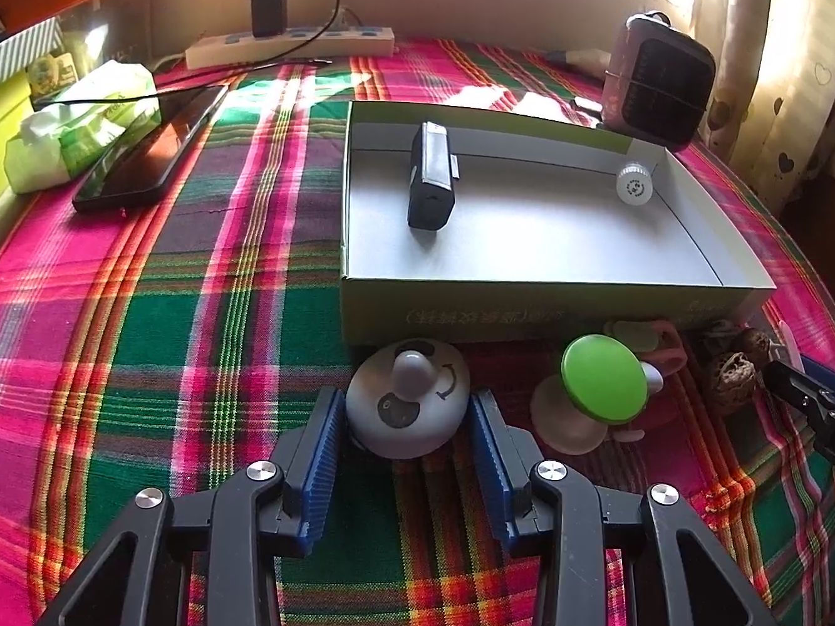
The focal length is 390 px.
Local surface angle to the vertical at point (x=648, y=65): 6 degrees
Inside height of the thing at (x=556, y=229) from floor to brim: 0.04 meters
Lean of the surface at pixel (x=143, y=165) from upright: 88 degrees
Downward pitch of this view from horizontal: 52 degrees
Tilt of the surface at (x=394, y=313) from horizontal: 89 degrees
